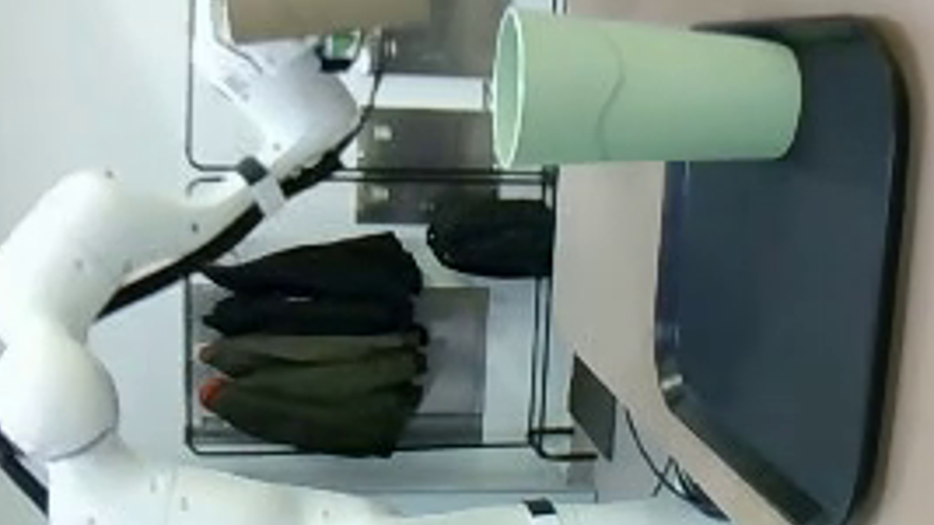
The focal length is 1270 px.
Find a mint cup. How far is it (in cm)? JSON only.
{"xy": [589, 92], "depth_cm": 63.4}
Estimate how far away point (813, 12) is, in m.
0.66
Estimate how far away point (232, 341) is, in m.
4.21
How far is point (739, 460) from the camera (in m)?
0.75
